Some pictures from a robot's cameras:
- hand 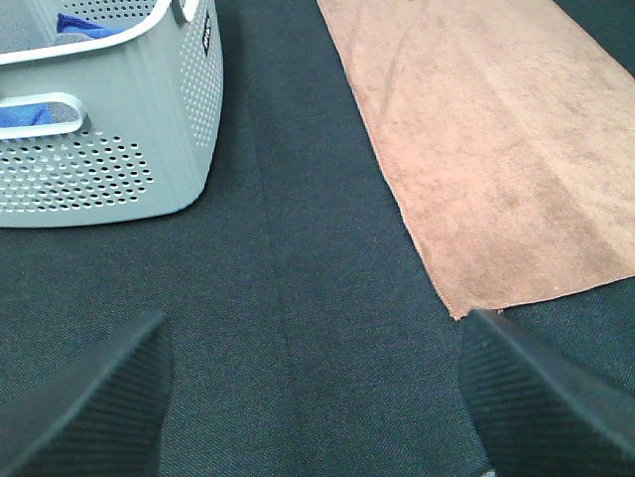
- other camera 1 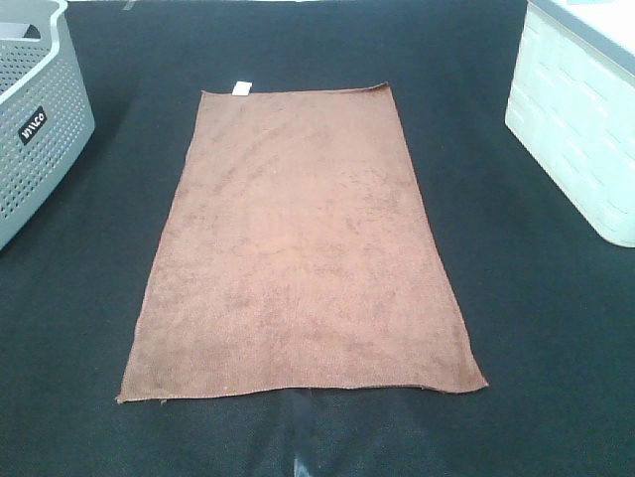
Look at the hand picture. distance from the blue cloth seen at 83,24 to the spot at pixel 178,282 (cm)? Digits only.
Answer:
43.6
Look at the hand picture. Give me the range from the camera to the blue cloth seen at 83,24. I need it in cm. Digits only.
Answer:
65.7
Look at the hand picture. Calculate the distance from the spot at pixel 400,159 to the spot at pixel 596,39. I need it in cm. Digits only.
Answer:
34.4
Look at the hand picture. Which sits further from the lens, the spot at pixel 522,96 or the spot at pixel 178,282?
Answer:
spot at pixel 522,96
